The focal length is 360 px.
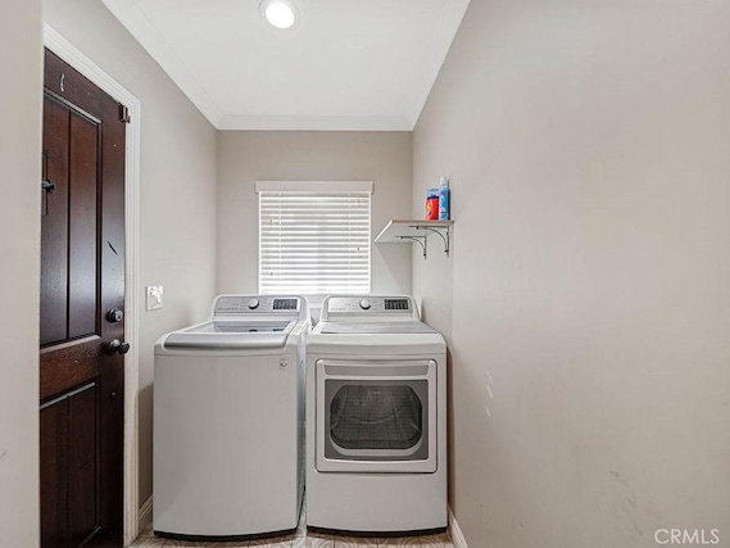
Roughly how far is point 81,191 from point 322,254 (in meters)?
1.72

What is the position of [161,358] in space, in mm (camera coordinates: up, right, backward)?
(-404, -978, -1678)

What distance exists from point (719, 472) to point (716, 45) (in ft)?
2.01

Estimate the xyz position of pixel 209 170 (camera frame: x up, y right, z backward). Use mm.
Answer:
(777, -1165, -2637)

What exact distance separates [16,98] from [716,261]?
3.46 ft

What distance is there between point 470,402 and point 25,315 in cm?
147

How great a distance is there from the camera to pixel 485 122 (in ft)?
4.51

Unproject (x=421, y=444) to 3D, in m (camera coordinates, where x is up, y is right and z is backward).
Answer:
(-0.84, 0.27, -1.78)

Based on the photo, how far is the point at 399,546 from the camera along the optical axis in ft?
5.71

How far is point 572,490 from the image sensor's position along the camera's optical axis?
2.76 feet

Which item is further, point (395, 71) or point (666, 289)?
point (395, 71)

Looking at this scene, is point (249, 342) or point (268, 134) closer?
point (249, 342)

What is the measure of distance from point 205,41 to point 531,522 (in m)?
2.47

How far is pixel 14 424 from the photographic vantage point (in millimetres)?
519

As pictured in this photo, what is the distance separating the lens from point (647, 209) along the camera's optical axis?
0.64 m

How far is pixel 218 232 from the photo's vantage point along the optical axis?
2817 mm

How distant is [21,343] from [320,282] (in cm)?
236

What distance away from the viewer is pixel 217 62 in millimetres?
2046

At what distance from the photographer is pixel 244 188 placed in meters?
2.83

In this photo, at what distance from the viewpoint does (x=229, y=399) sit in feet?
5.52

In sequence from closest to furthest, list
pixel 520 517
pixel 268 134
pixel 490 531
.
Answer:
pixel 520 517, pixel 490 531, pixel 268 134

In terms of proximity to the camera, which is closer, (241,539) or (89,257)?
(89,257)

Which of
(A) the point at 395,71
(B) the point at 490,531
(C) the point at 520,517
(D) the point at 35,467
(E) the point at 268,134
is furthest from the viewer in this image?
(E) the point at 268,134
